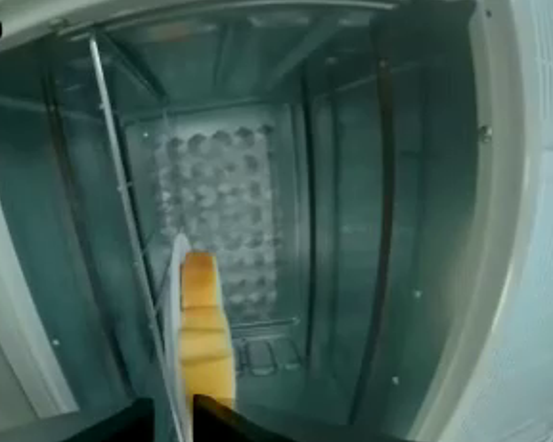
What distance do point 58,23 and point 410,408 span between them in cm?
26.9

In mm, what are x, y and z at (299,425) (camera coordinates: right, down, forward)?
(10, 57, 74)

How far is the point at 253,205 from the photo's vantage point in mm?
354

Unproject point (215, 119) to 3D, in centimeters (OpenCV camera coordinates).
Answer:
(-6.2, -11.4, 31.4)

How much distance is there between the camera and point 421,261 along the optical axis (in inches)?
6.93

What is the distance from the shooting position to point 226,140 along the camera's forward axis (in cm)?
32.6

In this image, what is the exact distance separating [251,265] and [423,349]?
0.771ft

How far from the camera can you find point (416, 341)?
0.179 m

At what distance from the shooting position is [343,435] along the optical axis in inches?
2.78

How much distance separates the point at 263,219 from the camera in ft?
1.180

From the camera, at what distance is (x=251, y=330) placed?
372mm

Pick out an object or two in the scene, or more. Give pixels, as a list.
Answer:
- thin white plate (173, 310)

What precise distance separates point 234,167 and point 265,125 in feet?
0.191

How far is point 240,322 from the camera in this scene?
1.239 feet
